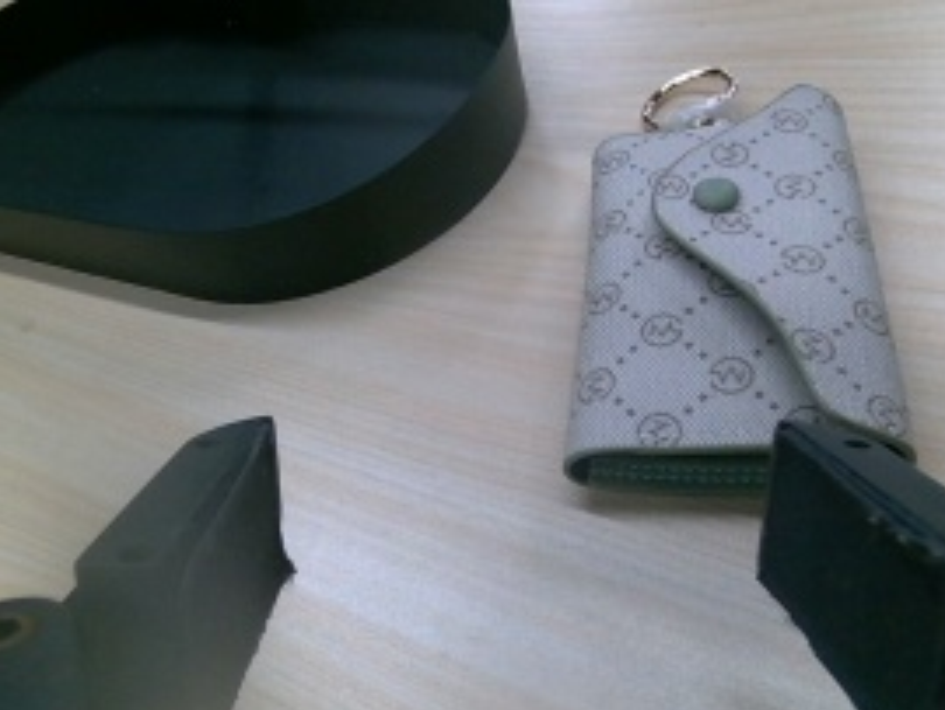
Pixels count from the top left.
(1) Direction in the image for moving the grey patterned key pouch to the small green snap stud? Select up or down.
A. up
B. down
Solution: A.
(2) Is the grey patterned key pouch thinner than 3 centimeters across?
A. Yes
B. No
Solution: B.
